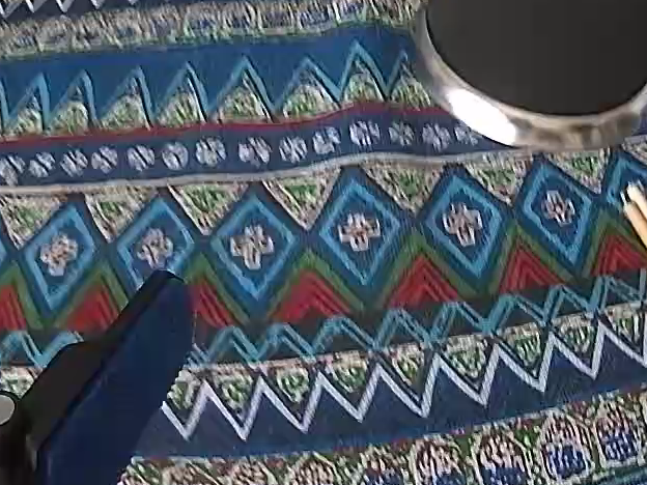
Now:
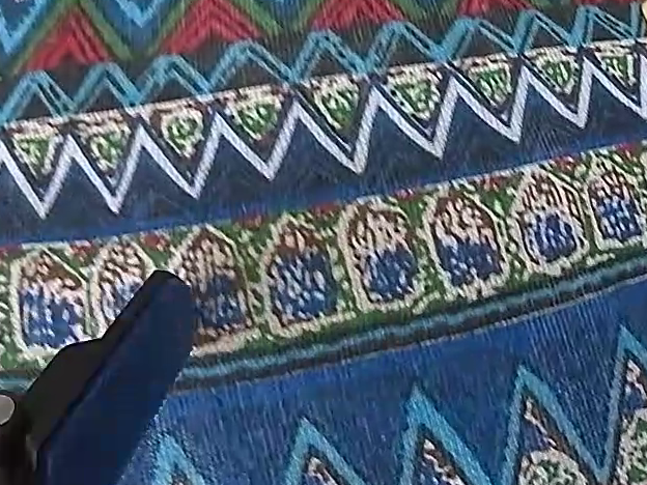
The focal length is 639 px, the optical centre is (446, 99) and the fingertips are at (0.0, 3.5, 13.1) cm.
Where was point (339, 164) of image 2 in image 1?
[410, 411]
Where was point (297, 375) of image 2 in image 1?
out of view
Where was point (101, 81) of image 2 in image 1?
[227, 340]
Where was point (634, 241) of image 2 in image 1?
[630, 461]
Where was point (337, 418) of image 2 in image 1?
out of view
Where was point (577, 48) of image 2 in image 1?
[593, 313]
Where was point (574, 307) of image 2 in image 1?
out of view
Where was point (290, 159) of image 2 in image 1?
[374, 406]
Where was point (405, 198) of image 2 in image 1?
[458, 435]
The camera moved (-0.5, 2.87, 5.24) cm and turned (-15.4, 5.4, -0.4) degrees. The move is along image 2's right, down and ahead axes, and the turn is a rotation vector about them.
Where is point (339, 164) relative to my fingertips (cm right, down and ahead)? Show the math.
In image 1: (410, 411)
Lens distortion: too large to triangulate
Estimated depth ≈ 13.6 cm
Right of the camera = (x − centre x) × depth / focal length = (339 − 446) × 13.6 / 639 = -2.3 cm
Down from the camera = (y − centre y) × depth / focal length = (164 − 99) × 13.6 / 639 = 1.4 cm
From the fingertips = (right, down, depth) − fingertips = (-2.3, 1.4, 13.6) − (0.0, 3.5, 13.1) = (-2.3, -2.1, 0.5) cm
Would closing now pinch that exact spot? no
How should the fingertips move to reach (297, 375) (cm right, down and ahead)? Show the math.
In image 1: out of view, so can't triangulate
Estimated depth ≈ 11.2 cm
Right of the camera ≈ -2.9 cm
Down from the camera ≈ 5.3 cm
From the fingertips = (right, down, depth) − fingertips = (-2.9, 5.3, 11.2) − (0.0, 3.5, 13.1) = (-2.9, 1.8, -1.9) cm
Would closing now pinch that exact spot? maybe
